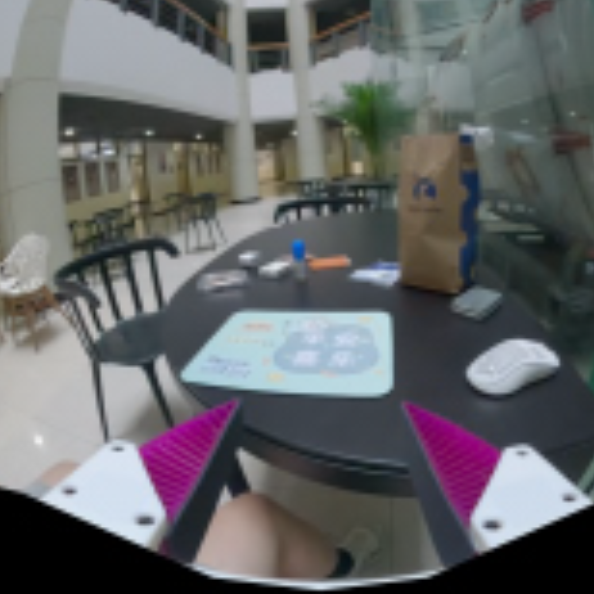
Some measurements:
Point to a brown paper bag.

x=433, y=214

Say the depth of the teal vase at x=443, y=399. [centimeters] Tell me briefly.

I don't see a teal vase.

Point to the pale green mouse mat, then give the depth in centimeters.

x=291, y=352, 45.0 cm

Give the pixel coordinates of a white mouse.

x=511, y=364

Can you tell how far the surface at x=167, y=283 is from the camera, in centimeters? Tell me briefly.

The z-distance from the camera to the surface at x=167, y=283 is 349.3 cm.

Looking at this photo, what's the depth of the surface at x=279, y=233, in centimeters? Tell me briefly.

Measured from the camera, the surface at x=279, y=233 is 127.2 cm away.

